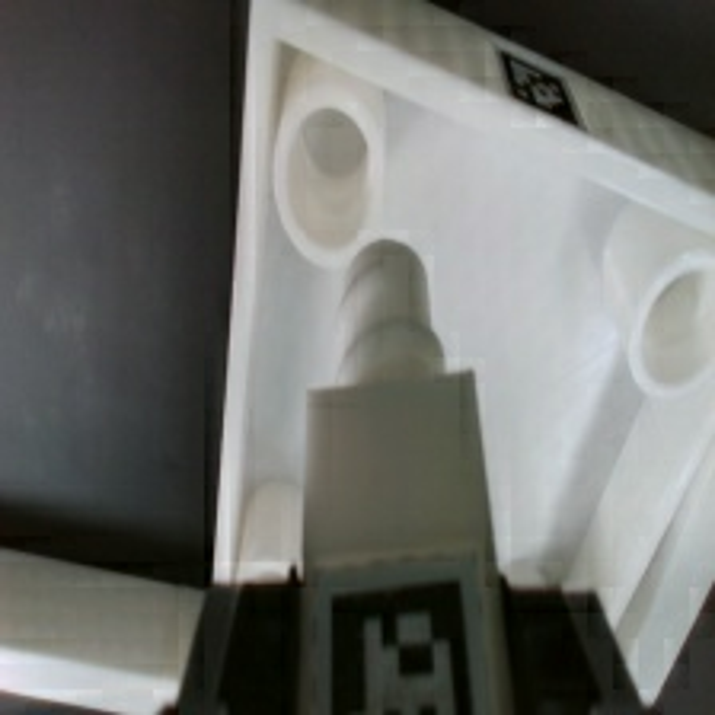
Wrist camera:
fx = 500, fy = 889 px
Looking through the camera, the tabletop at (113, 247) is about 19 centimetres away.
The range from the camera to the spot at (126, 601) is 25 centimetres.
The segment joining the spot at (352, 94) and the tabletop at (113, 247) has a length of 10 centimetres.
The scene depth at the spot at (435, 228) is 18 centimetres.
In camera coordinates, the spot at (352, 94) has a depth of 14 centimetres.
